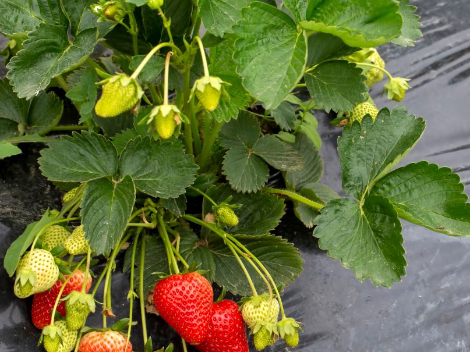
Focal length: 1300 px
The cluster of strawberries at pixel (116, 347) is how far from the camera? 673 mm
